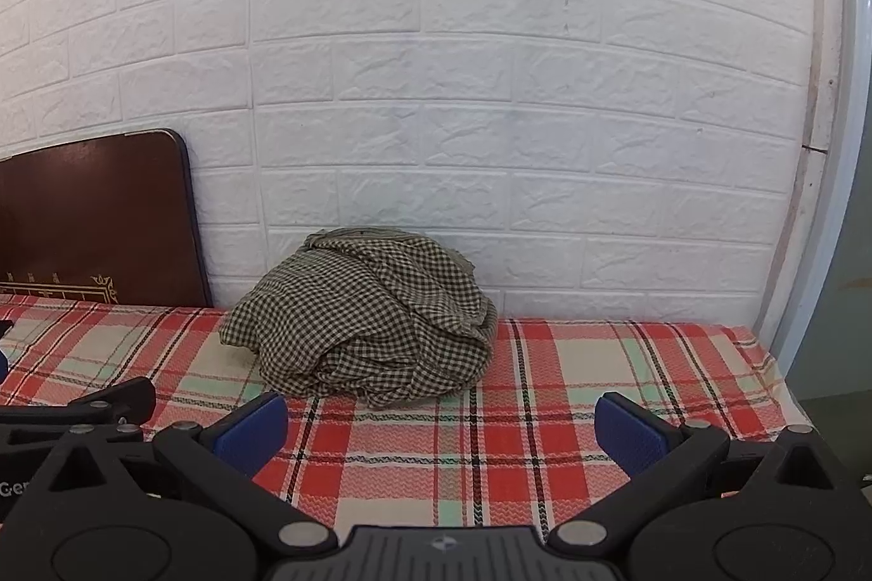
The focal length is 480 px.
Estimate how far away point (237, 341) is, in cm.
43.9
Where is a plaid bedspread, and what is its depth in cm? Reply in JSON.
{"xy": [511, 451], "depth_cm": 39.1}
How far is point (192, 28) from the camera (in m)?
0.449
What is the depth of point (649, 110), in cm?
48.5
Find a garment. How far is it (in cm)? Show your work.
Location: (384, 316)
Edges: (244, 297), (495, 334)
Span in pixels = sqrt((495 - 244)**2 + (334 - 297)**2) = 254 px
Actual span ~ 24.8 cm
Depth = focal length * actual span / span in pixels = 480 * 24.8 / 254 = 46.9 cm
